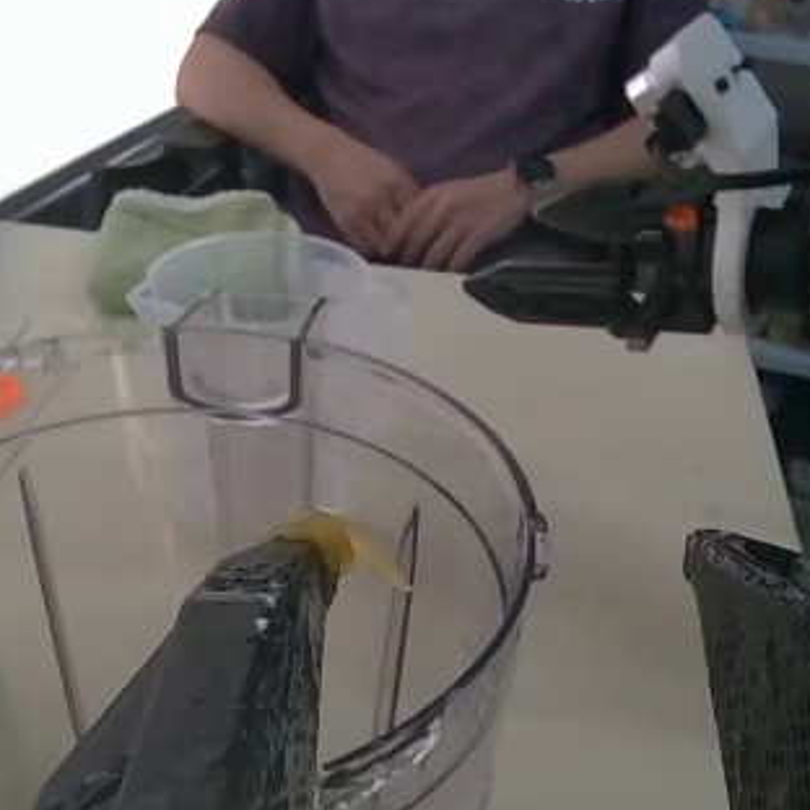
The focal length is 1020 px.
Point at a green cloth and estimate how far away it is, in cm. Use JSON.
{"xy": [149, 221], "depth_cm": 69.2}
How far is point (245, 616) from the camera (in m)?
0.08
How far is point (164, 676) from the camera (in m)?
0.07
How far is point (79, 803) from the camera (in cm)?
6.4
